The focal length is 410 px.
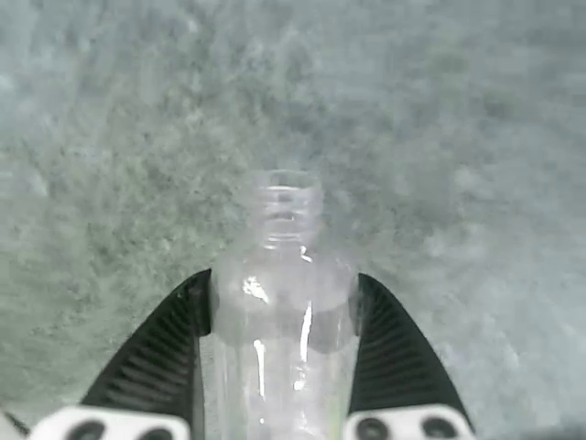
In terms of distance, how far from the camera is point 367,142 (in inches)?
4.96

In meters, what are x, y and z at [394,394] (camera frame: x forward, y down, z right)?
(0.085, 0.036, 0.021)

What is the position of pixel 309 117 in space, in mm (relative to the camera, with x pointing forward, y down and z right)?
(122, -29, 6)

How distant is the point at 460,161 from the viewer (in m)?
0.130

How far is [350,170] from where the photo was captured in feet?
0.425

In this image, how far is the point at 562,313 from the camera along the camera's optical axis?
0.158 m

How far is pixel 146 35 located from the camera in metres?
0.111

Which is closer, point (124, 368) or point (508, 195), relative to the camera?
point (124, 368)

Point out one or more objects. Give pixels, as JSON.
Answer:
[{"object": "clear bottle", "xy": [283, 312]}]

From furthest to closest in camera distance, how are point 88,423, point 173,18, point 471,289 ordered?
point 471,289 → point 173,18 → point 88,423

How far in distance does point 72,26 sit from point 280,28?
54 mm

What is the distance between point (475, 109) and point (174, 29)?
88 millimetres

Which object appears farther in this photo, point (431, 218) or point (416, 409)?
point (431, 218)

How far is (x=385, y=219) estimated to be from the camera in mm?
138

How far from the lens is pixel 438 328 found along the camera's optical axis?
0.158 m

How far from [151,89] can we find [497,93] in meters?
0.099

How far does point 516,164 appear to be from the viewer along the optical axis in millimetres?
131

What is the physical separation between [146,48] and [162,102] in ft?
0.047
